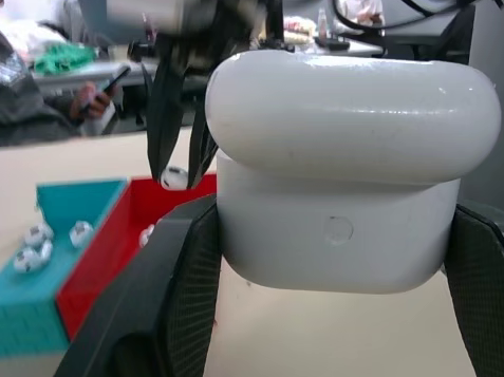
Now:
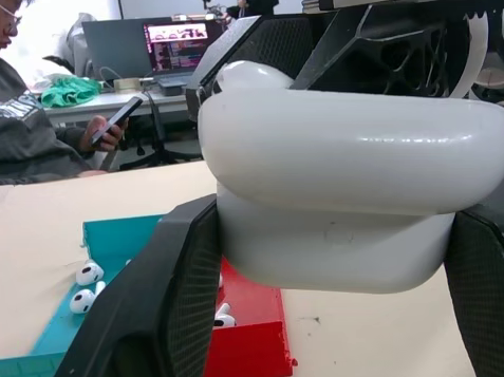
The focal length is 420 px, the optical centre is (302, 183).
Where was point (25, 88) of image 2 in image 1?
[13, 52]
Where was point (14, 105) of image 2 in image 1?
[1, 69]
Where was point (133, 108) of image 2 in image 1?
[122, 76]
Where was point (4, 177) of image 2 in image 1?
out of view
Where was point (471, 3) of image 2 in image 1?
moved
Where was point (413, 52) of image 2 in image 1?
moved
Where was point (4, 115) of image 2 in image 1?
out of view
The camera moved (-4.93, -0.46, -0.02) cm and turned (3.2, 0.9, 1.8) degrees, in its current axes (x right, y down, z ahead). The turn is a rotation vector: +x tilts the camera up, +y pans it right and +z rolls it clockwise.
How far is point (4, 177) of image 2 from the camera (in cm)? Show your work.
Same point in image 1: out of view, so can't triangulate
Estimated depth ≈ 82.8 cm
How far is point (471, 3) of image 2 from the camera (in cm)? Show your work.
Same point in image 1: it moved, so can't triangulate
Estimated depth ≈ 11.7 cm
